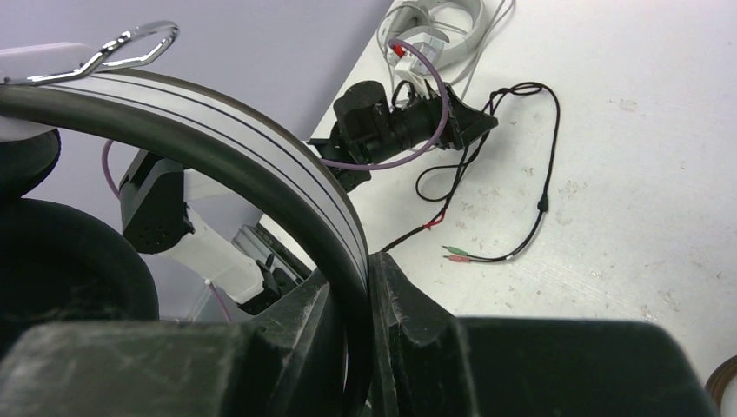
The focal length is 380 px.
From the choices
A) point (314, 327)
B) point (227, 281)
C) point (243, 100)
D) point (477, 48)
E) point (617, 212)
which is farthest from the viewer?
point (243, 100)

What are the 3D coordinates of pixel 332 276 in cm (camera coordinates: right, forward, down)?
(-0.8, 9.5, 1.7)

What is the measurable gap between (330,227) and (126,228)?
418mm

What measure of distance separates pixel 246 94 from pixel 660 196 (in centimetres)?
75.6

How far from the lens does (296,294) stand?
0.094 m

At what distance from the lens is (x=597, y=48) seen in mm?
595

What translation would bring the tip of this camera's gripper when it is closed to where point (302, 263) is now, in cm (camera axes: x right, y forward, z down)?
(-13.1, 64.8, 9.9)

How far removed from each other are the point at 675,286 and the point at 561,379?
21.50 inches

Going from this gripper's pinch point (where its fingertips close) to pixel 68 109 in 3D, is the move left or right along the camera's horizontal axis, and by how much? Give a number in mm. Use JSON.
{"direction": "left", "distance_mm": 57}

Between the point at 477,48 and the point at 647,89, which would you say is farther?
the point at 477,48

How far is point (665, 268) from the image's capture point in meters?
0.452

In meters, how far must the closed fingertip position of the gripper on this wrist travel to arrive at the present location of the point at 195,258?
0.445

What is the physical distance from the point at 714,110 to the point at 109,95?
0.651 metres

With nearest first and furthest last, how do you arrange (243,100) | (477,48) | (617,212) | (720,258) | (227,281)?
(720,258) < (617,212) < (227,281) < (477,48) < (243,100)

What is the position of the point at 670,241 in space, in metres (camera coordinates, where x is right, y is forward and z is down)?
(0.375, 0.458, 0.042)

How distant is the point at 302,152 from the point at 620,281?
514 millimetres

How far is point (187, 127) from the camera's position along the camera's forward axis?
80 millimetres

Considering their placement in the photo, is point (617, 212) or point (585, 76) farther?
point (585, 76)

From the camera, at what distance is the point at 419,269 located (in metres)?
0.639

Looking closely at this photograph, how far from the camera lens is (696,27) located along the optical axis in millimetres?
525

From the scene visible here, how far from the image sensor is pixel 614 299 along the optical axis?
0.471 metres

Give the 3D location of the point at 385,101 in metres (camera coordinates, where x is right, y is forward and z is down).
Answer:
(0.026, 0.491, -0.139)

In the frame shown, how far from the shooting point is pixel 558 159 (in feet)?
1.871

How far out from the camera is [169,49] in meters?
0.686

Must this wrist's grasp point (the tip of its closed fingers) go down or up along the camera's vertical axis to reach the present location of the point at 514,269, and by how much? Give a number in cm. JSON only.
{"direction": "down", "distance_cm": 7.2}

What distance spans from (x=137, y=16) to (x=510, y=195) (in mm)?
689

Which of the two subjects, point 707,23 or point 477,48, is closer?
point 707,23
